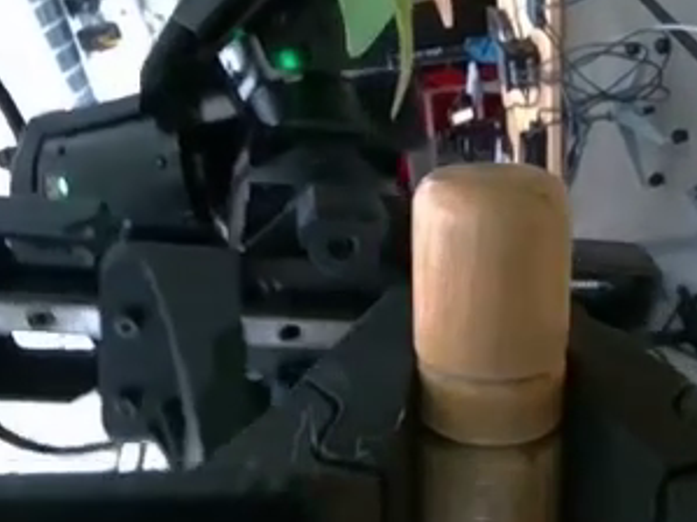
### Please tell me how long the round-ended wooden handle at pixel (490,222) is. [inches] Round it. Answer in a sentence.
From one end to the other, the round-ended wooden handle at pixel (490,222) is roughly 1 in.

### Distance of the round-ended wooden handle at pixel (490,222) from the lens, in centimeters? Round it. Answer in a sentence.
From the viewpoint of this photo, the round-ended wooden handle at pixel (490,222) is 7 cm away.

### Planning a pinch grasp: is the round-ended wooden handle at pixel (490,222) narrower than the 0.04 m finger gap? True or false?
true

